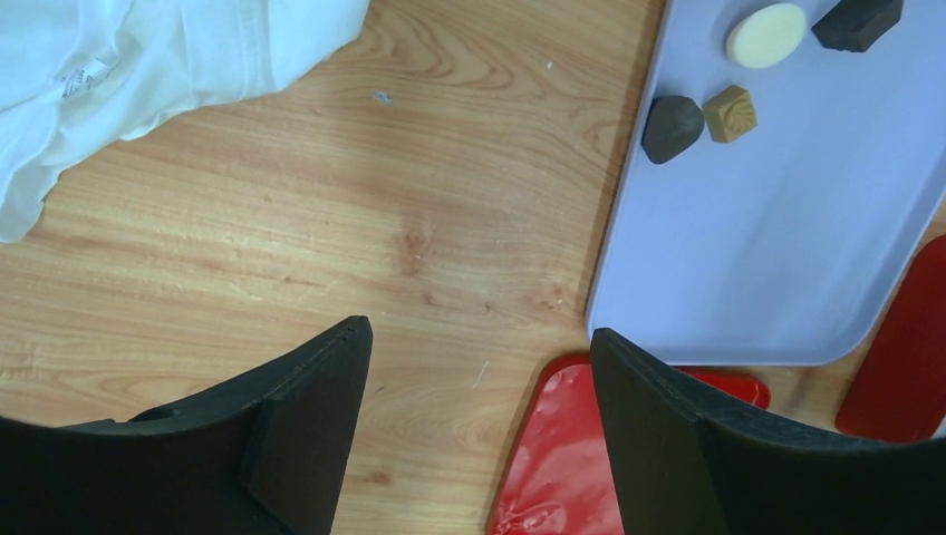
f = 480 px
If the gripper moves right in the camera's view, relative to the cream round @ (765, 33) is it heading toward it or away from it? Toward it
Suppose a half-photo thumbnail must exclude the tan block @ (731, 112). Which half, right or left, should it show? Left
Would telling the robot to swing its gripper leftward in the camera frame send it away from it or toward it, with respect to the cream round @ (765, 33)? Away from it
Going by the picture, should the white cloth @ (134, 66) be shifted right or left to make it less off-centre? Right
